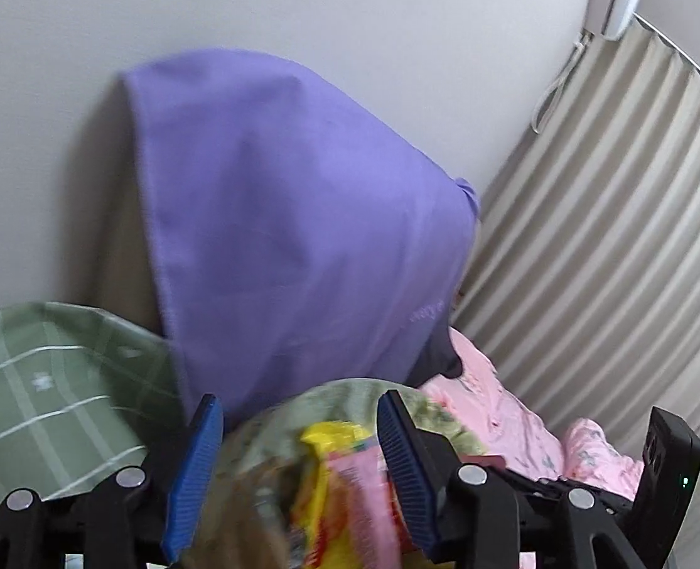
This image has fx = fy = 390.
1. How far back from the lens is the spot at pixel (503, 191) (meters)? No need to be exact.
1.89
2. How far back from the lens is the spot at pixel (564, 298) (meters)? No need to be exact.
1.80
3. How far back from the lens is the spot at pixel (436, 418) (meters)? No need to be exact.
0.31
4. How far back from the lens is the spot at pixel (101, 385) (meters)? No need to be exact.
0.26
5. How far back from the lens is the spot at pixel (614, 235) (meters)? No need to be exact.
1.64
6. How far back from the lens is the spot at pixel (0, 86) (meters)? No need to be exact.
0.12
